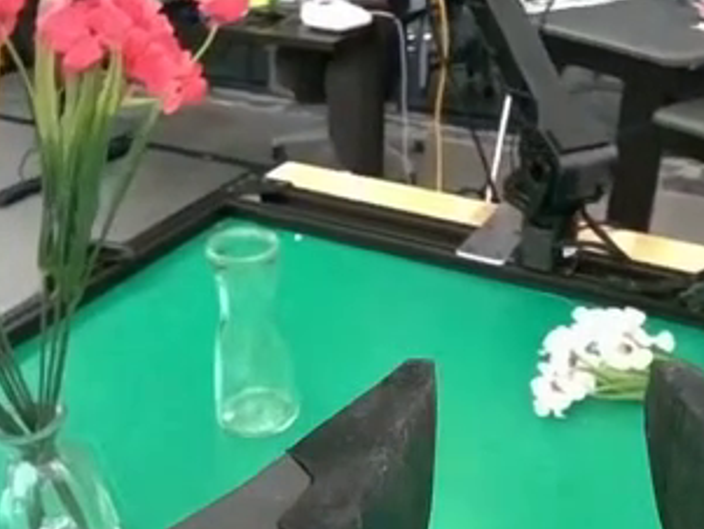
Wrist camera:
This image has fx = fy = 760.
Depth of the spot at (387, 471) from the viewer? 7.7 cm
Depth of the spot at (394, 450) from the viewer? 8.1 cm
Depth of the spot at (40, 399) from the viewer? 41.3 cm
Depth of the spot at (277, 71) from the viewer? 299.1 cm
